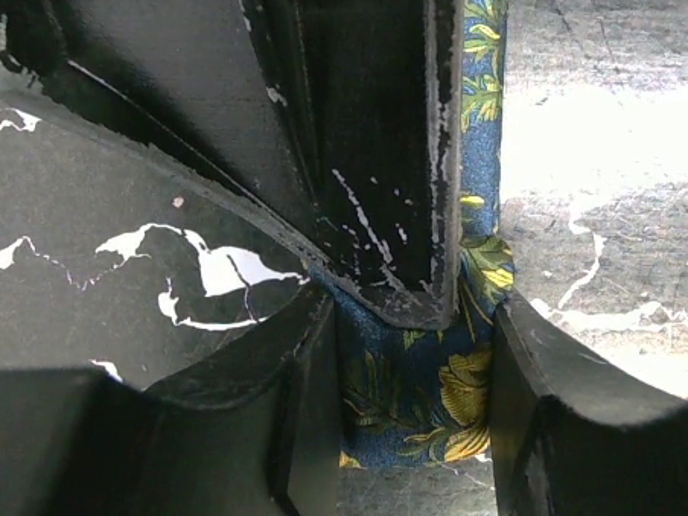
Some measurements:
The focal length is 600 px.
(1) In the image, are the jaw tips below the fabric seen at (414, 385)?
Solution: No.
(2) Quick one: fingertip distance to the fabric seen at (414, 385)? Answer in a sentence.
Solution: The fabric is located 32 millimetres from the end effector's fingertips.
